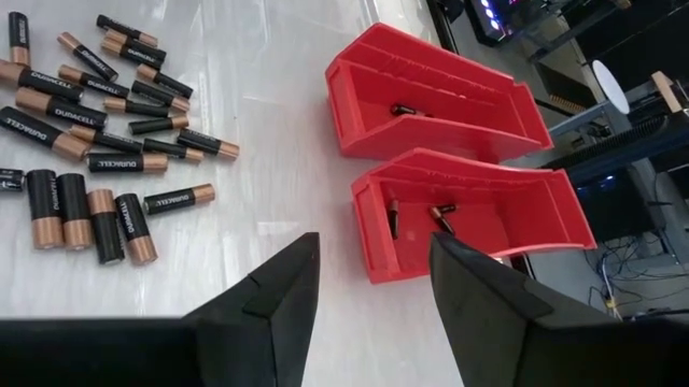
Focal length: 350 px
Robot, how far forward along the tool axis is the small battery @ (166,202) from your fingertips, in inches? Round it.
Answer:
5in
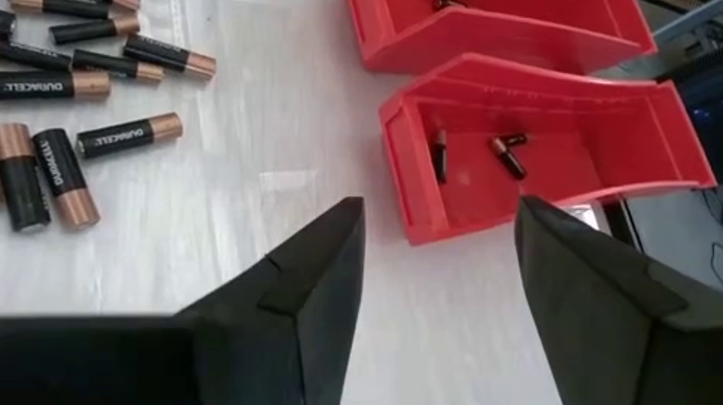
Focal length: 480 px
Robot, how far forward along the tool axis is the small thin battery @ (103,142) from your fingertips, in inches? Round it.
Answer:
5in
